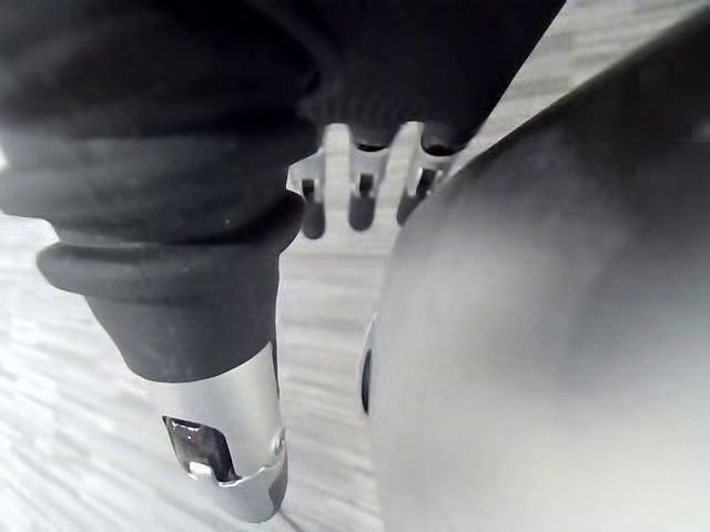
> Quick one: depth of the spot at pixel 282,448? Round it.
9 centimetres.
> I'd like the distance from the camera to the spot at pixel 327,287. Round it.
68 centimetres.
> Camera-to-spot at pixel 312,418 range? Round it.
67 centimetres.
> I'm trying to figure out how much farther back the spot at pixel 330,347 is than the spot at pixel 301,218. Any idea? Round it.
60 centimetres.
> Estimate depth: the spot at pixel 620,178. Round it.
11 centimetres.
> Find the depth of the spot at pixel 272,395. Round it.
8 centimetres.
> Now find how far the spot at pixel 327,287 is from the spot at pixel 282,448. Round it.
60 centimetres.
